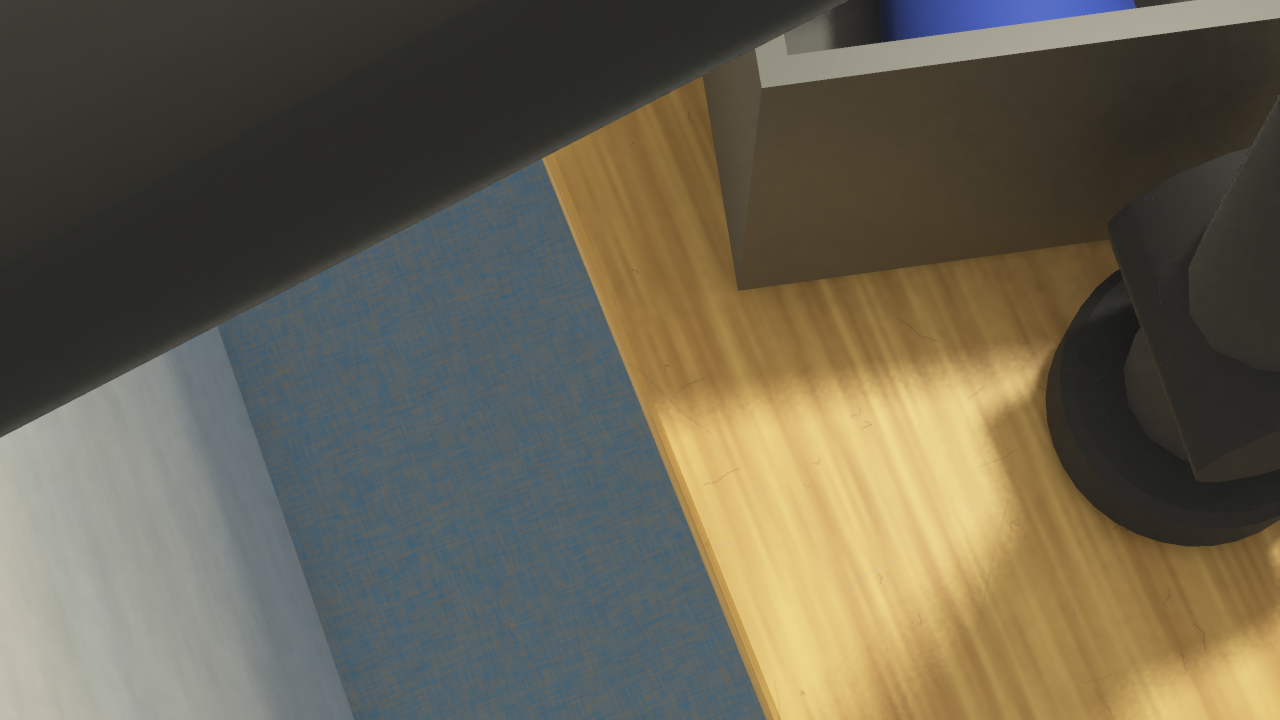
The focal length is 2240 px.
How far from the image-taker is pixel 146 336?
30.1 centimetres

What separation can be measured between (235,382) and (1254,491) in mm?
1110

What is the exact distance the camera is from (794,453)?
0.736 metres

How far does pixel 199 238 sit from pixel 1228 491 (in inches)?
18.81

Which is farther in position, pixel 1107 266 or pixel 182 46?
pixel 1107 266

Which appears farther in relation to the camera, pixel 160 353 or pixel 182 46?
pixel 160 353

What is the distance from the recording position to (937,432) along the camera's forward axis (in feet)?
2.421

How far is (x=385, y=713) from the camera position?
163.0 cm

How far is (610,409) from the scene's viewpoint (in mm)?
1694

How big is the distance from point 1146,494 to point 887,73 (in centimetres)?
18.2

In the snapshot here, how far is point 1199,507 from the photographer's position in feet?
2.273

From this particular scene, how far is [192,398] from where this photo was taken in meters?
1.325

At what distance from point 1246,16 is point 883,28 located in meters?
0.155

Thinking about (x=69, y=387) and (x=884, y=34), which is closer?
(x=69, y=387)

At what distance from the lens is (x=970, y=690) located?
0.714 m

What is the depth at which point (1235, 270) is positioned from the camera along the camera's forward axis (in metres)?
0.563

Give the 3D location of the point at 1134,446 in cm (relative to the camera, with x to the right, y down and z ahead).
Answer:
(15.4, 2.7, 69.8)

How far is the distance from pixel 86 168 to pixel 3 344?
0.031 metres

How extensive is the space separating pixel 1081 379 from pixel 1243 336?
120 millimetres

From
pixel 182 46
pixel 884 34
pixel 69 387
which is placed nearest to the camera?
pixel 182 46

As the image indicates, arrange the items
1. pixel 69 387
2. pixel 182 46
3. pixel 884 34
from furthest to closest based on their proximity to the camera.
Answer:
pixel 884 34 → pixel 69 387 → pixel 182 46

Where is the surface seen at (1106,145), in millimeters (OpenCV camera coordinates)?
(139, -64, 667)

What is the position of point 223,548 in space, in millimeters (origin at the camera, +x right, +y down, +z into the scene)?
(-223, 101, 1196)
